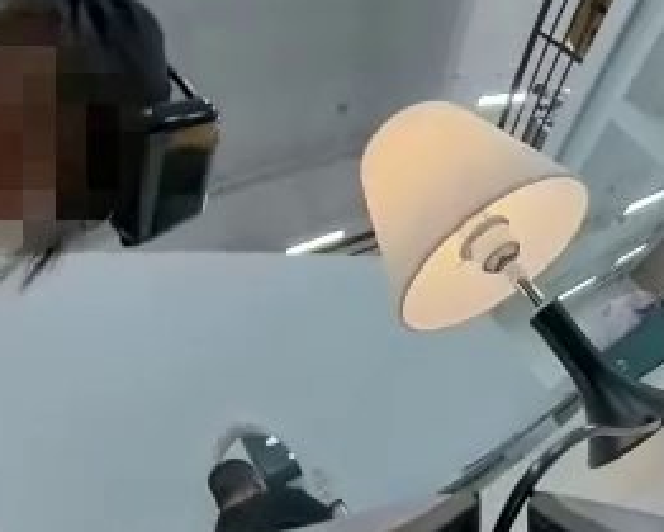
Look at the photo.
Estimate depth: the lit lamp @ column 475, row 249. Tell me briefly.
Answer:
The camera sees the lit lamp @ column 475, row 249 at a depth of 33.7 cm.
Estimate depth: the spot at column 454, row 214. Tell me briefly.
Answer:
The camera sees the spot at column 454, row 214 at a depth of 26.1 cm.
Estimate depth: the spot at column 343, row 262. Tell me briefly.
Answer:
The camera sees the spot at column 343, row 262 at a depth of 280.4 cm.
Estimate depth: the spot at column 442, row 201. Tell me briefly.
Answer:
The camera sees the spot at column 442, row 201 at a depth of 27.5 cm.
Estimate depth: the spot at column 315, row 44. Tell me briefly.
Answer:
The camera sees the spot at column 315, row 44 at a depth of 466.7 cm.
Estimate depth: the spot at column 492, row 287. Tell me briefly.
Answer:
The camera sees the spot at column 492, row 287 at a depth of 40.1 cm.
